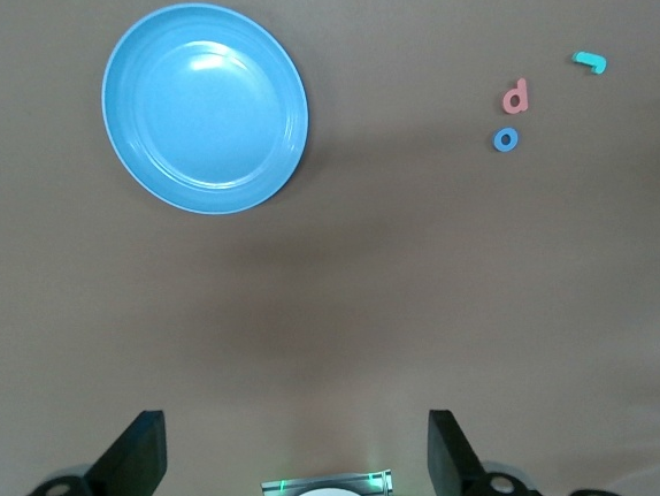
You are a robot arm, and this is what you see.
Estimate how far point column 555, row 321 lies from the blue plate at column 205, row 108 in the physical scene. Reply in plain English.

Going straight from the blue plate at column 205, row 108 to point column 555, row 321 covers 486 millimeters.

I'm checking: the blue plate at column 205, row 108 further than 220 millimeters from the camera?

yes

Checking: how far is point column 359, row 233 from my camera right now? Reply in plain English.

In camera coordinates, point column 359, row 233 has a depth of 509 millimeters.

